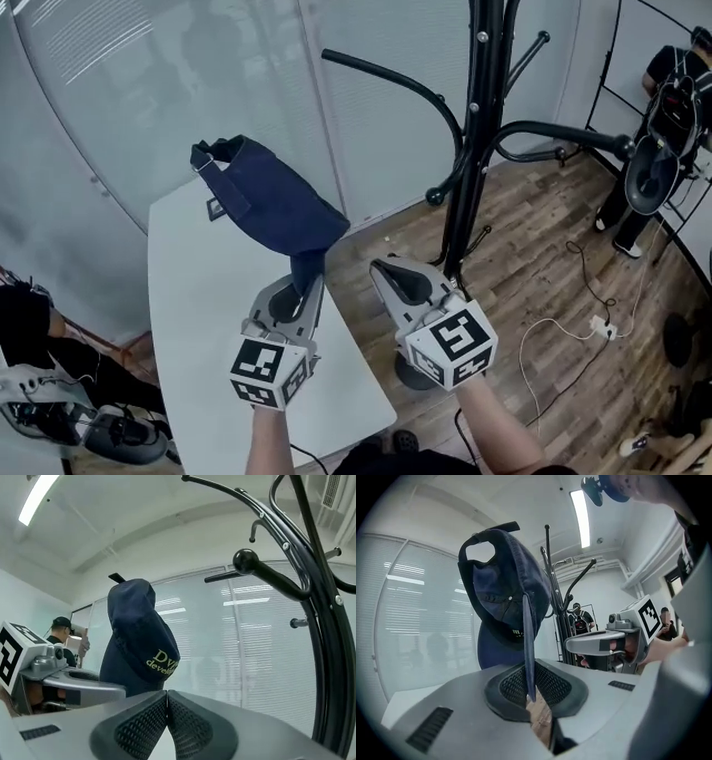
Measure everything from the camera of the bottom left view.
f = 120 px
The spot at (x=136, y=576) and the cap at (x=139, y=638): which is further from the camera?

the spot at (x=136, y=576)

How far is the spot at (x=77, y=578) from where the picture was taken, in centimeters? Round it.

234 centimeters

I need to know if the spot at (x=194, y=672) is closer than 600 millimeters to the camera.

no

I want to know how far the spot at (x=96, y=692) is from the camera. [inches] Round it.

4 inches

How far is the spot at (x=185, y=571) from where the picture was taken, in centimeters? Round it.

148 centimeters

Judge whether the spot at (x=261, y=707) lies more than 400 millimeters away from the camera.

yes

